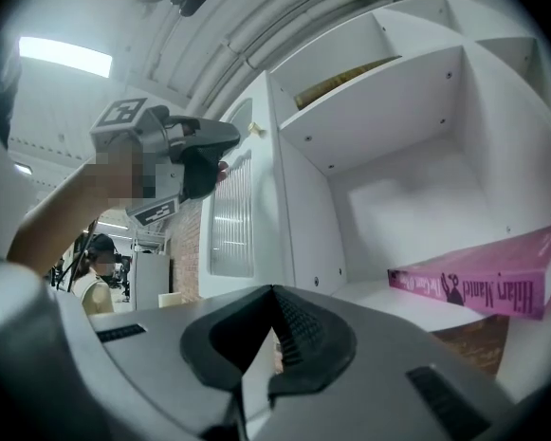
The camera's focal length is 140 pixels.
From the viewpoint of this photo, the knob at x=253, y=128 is 24.2 cm away.
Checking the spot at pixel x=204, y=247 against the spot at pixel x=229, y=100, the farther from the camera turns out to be the spot at pixel x=229, y=100.
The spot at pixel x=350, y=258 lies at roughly 34.1 cm from the camera.
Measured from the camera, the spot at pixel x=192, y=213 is 155.4 cm away.
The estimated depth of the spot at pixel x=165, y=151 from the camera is 12.0 cm.
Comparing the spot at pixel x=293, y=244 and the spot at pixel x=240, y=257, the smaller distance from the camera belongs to the spot at pixel x=293, y=244.
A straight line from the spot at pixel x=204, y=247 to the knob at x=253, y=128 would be 29.9 cm long.
